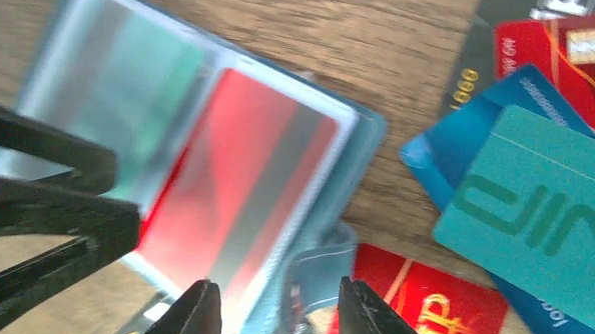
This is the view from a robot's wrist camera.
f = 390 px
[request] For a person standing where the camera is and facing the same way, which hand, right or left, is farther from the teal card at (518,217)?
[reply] left
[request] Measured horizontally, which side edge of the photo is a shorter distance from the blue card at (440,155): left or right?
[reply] right
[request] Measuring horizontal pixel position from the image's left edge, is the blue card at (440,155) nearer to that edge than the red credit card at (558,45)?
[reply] yes
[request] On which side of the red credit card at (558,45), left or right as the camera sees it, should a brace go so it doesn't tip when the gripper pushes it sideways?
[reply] right
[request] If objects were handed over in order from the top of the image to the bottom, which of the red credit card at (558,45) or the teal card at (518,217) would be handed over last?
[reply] the teal card
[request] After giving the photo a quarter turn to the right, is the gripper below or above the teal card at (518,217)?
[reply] above
